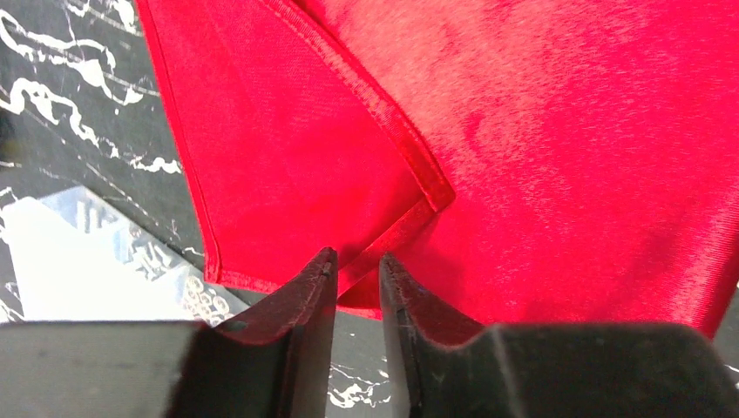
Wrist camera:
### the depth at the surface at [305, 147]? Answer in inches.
6.3

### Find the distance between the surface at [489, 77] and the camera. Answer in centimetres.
12.3

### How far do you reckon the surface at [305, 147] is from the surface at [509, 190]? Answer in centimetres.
8.3

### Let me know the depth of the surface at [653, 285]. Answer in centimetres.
12.9

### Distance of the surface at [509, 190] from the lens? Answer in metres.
0.135

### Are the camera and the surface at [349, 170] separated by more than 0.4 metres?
nope

